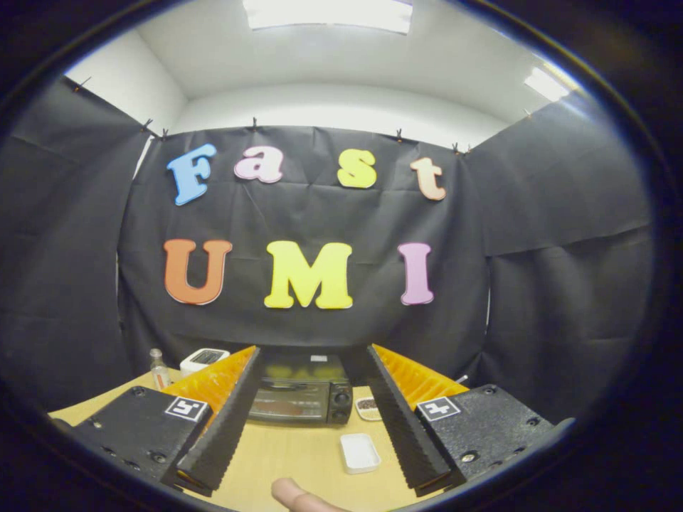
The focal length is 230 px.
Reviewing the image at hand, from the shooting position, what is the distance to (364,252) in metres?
0.948

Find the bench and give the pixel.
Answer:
[282,455]

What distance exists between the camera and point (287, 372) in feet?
1.646

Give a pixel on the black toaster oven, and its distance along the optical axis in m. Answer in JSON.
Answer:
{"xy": [299, 400], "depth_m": 0.451}

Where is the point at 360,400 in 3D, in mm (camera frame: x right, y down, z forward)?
(78, 542, 605)

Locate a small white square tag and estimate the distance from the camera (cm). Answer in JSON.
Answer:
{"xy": [186, 408], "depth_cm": 5.0}

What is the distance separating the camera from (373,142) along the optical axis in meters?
1.064

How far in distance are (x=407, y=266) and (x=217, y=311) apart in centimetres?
80.3

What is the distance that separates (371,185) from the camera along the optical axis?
3.317ft

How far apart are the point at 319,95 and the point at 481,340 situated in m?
1.862

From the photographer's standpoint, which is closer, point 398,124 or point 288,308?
point 288,308

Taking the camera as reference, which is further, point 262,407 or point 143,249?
point 143,249

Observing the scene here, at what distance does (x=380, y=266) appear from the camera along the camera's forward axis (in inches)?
36.96

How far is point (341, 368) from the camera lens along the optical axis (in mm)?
553

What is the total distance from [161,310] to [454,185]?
155.8 cm

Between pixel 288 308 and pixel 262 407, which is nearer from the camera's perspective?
pixel 262 407

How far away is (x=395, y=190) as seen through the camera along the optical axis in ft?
3.351

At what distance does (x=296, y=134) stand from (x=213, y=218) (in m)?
0.637

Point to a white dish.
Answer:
[358, 451]

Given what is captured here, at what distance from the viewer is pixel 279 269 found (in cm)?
88.0

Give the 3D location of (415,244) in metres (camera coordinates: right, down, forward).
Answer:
(0.322, -0.055, 0.962)
